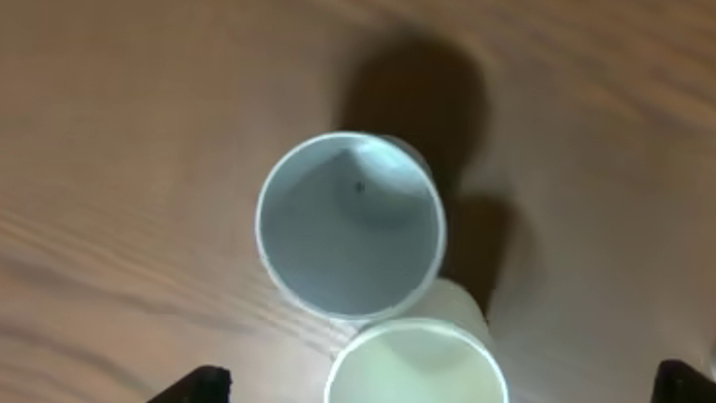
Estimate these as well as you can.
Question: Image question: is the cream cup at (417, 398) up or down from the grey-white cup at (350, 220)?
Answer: down

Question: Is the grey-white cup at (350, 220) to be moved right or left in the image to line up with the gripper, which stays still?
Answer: right

